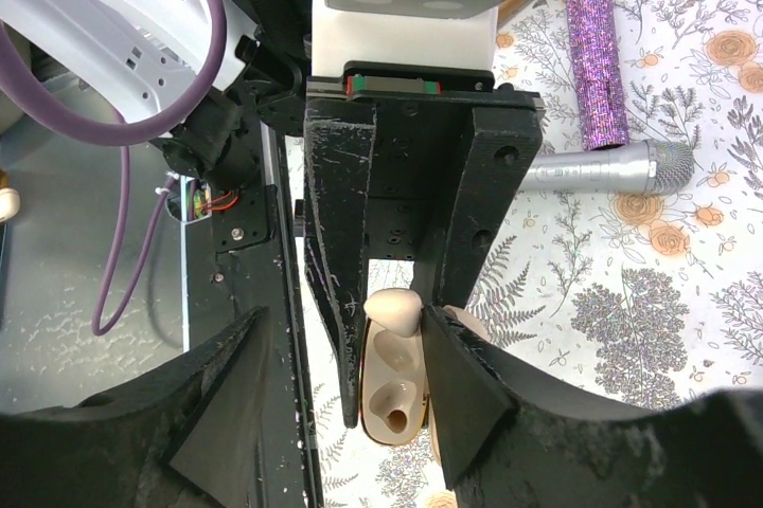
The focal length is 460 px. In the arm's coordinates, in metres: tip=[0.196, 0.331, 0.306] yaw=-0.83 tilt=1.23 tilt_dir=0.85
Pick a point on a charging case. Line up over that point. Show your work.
Charging case: pixel (392, 394)
Spot straight below the gripper: (361, 325)
Error right in the image ≈ 0.010 m
Error up in the image ≈ -0.024 m
Image right, in the arm's axes = (cos(yaw), sin(yaw)) = (cos(-0.83), sin(-0.83)) = (0.675, -0.738)
Image up, in the arm's axes = (-sin(yaw), cos(yaw)) = (0.738, 0.675)
Move = error right × image right + error up × image up = 0.010 × (0.675, -0.738) + (-0.024) × (0.738, 0.675) = (-0.011, -0.024) m
Target = tip + move = (0.196, 0.331) + (-0.011, -0.024) = (0.185, 0.307) m
Length of the move = √((-0.011)² + (-0.024)²) = 0.026 m
Already lined up (within 0.02 m)? 0.026 ≥ 0.02, so no
